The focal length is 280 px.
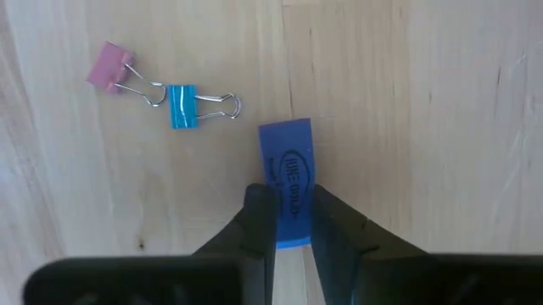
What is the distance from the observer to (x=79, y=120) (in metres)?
0.080

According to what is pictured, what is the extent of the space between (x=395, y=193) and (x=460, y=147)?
0.026m

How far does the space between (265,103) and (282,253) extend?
0.050m

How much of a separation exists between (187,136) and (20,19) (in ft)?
0.177

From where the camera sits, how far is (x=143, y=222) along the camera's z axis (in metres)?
0.088

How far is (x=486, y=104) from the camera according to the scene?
88mm

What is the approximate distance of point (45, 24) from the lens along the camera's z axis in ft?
0.247

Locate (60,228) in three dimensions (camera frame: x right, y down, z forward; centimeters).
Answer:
(-6.7, 2.4, 8.6)

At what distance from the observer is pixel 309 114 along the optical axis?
0.274 feet

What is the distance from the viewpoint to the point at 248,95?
0.264ft

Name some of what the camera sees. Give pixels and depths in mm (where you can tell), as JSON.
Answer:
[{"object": "small flat blue-purple eraser", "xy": [287, 161]}, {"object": "pink binder clip", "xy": [111, 65], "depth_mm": 77}, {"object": "blue binder clip", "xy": [181, 107], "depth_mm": 79}]

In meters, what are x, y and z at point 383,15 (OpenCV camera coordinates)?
(0.032, -0.040, 0.079)

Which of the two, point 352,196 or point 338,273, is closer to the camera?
point 338,273

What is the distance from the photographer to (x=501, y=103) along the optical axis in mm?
89

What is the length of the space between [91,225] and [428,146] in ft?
0.365

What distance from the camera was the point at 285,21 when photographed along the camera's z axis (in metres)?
0.077
